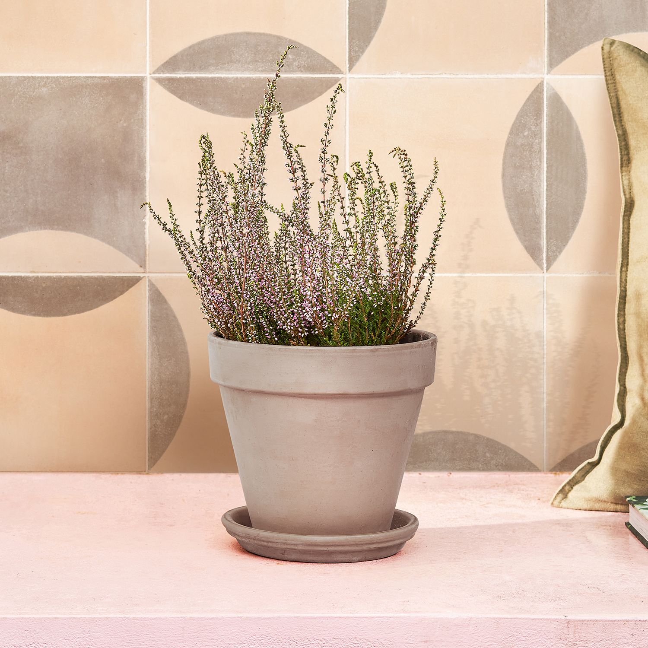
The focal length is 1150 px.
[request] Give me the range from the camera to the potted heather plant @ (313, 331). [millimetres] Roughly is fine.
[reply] 1033 millimeters.
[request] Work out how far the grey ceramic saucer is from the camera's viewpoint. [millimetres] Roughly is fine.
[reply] 1003 millimeters.
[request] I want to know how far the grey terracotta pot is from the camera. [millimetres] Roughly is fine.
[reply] 990 millimeters.
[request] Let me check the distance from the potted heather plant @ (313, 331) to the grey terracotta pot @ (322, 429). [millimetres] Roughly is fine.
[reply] 94 millimeters.
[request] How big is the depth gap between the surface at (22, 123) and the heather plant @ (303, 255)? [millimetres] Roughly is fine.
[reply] 284 millimeters.
